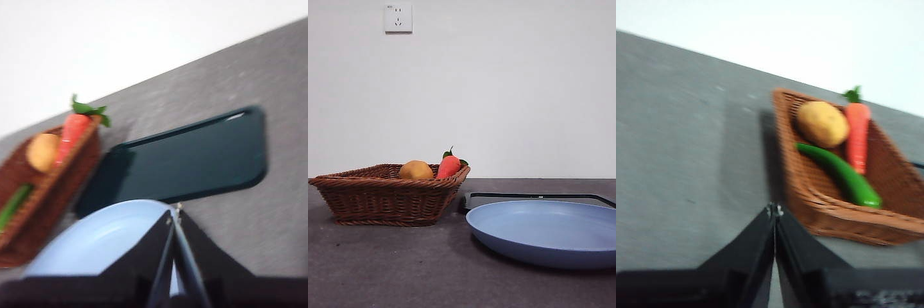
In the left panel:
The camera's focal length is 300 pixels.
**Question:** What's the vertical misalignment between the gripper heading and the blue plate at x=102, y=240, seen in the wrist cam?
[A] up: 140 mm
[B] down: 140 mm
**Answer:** B

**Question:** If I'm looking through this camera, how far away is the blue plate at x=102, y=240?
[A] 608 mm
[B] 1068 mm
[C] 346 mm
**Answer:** C

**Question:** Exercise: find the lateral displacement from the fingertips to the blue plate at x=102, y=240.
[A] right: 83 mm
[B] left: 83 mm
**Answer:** B

